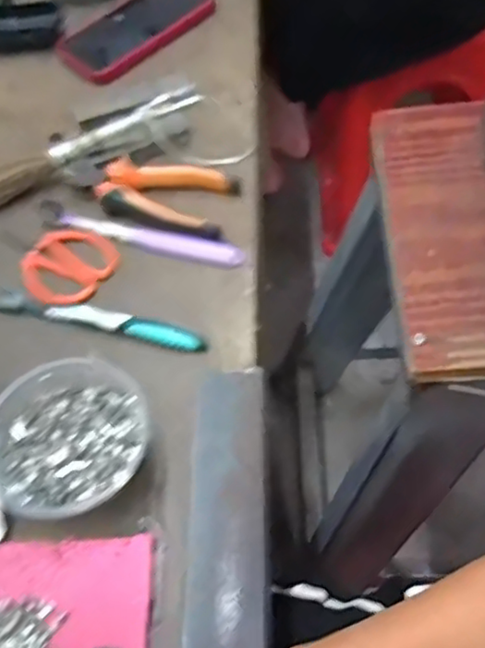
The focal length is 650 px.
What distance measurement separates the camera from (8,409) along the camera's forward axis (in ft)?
1.44

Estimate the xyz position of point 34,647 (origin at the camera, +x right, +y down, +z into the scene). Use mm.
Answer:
(-124, 192, 379)

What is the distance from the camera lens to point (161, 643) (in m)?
0.38

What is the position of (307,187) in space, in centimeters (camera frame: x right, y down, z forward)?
(13.5, -28.2, 137.9)

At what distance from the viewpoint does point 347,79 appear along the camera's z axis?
1206 millimetres

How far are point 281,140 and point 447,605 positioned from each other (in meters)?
1.10

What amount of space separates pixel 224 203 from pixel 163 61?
201 millimetres

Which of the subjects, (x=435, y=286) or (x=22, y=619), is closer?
(x=22, y=619)

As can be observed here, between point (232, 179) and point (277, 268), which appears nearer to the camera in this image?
point (232, 179)

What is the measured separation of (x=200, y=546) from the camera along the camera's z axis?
1.354 feet

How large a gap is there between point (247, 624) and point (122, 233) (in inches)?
12.99

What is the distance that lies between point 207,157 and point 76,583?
15.51 inches

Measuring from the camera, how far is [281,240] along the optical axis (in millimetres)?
1378

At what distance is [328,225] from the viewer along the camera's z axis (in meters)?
1.41

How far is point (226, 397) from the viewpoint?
470 millimetres

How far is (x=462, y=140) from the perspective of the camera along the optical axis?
2.075ft

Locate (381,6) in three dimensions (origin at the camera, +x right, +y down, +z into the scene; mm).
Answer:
(225, -509, 1093)

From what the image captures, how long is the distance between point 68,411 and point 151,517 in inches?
3.63

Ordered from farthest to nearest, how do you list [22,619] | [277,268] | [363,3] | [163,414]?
[277,268]
[363,3]
[163,414]
[22,619]

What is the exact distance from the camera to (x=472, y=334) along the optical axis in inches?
20.16

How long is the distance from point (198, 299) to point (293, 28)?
805mm

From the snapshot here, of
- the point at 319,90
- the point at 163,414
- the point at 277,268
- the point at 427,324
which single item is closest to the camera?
the point at 163,414

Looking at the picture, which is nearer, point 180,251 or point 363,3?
point 180,251
